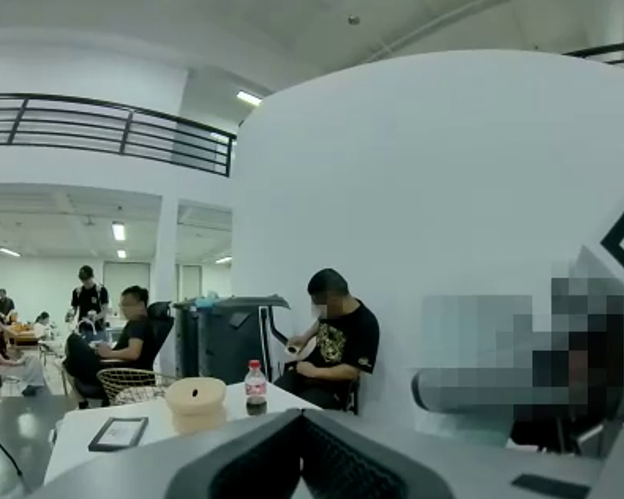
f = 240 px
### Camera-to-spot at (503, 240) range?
Close to 1.01 m.

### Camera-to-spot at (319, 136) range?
Close to 2.08 m.

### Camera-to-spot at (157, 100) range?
Close to 2.98 m.

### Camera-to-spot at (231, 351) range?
Close to 1.39 m.

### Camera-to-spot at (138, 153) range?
Close to 2.70 m.

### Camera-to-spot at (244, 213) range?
Close to 2.97 m.

